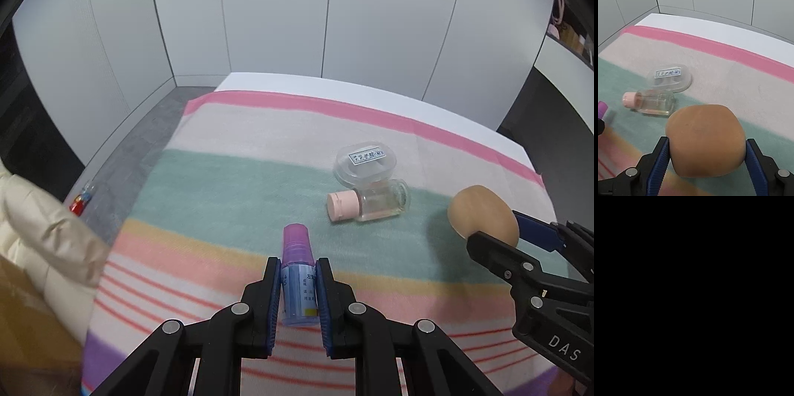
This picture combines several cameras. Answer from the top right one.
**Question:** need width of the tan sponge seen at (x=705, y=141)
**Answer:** 5.4 centimetres

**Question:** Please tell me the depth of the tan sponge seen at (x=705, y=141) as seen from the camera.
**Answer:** 10.6 centimetres

